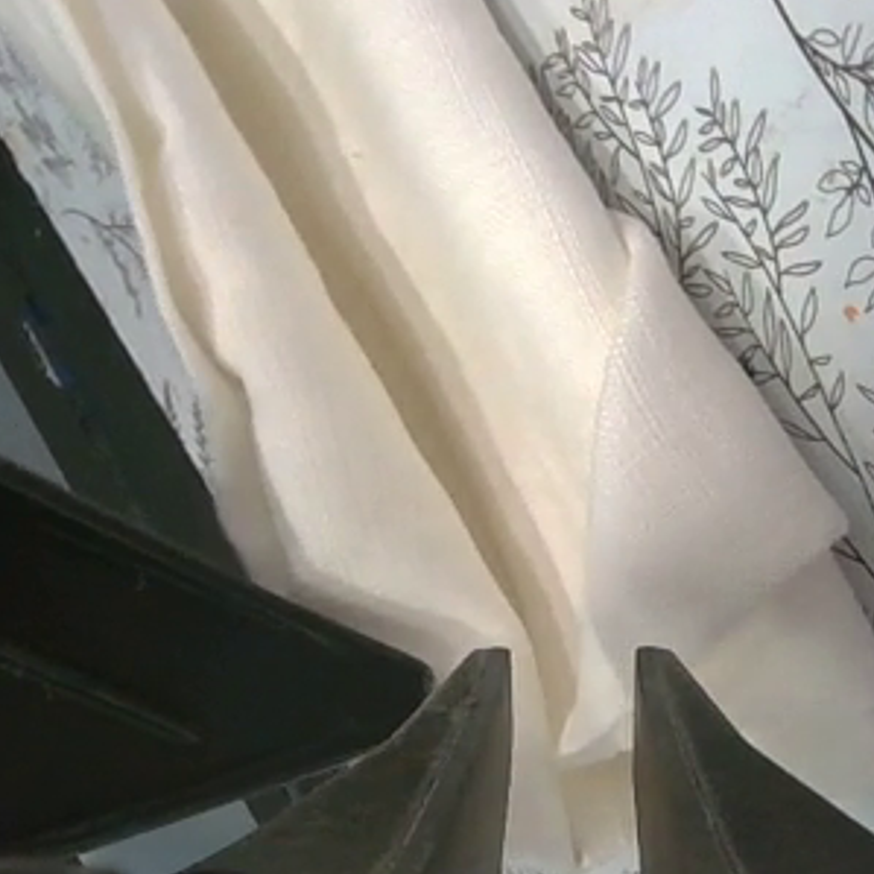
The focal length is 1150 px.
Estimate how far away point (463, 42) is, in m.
0.176
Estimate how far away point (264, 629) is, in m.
0.176
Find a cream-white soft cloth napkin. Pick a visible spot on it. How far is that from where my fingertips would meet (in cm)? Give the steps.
Where the fingertips would meet: at (569, 678), depth ≈ 14.9 cm
Cream-white soft cloth napkin: at (492, 437), depth ≈ 19.8 cm
Forward = object depth − fingertip depth = 19.8 − 14.9 = 4.9 cm
Right of the fingertips ≈ -1.4 cm
Down from the fingertips ≈ -3.5 cm
Straight-line distance = √(forward² + right² + down²) = √(4.9² + (-1.4)² + (-3.5)²) = 6.2 cm
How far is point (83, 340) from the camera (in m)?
0.385
